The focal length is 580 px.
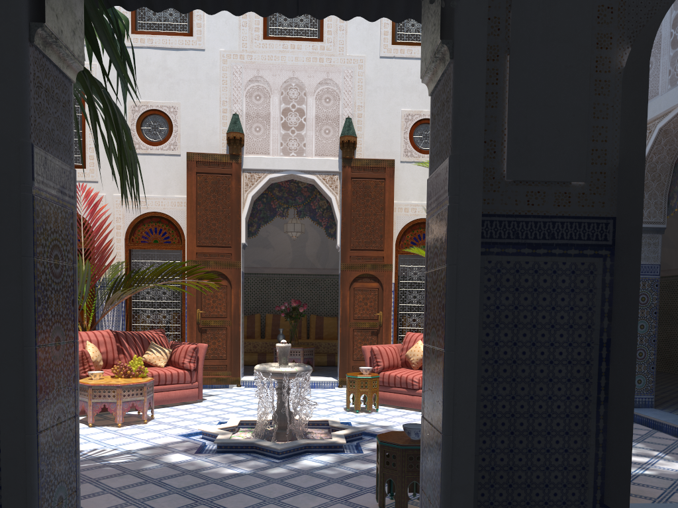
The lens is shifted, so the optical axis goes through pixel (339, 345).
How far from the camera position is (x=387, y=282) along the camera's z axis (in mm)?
6385

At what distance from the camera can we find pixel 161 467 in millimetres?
3200

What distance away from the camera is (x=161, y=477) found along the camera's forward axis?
3001mm

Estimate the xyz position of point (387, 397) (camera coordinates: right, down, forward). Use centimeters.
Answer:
(45, 48, 534)

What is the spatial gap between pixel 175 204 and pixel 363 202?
6.70ft

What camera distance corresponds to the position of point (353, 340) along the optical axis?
6.42 m

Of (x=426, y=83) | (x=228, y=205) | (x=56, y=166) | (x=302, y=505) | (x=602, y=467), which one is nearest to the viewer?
(x=56, y=166)

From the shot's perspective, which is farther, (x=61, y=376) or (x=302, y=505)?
(x=302, y=505)

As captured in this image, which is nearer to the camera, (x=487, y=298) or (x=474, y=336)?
(x=474, y=336)

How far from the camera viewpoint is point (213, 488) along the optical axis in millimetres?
2845

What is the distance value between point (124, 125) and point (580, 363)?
1832mm

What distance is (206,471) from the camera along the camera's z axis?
10.3 feet

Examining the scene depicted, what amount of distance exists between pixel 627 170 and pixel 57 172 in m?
1.69

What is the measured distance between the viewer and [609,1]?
181 cm

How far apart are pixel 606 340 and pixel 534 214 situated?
0.47 metres

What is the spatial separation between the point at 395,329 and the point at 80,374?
3309 mm

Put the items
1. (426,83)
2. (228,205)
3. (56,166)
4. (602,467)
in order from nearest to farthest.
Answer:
(56,166) < (426,83) < (602,467) < (228,205)

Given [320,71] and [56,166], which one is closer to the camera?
[56,166]

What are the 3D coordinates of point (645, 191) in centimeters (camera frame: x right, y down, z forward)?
(249, -125, 471)

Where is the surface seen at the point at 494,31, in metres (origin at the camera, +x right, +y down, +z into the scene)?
(0.48, -0.97, 1.79)

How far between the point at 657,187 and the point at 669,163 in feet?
0.65

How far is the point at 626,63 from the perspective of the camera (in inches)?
71.5

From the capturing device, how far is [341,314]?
6.38 metres
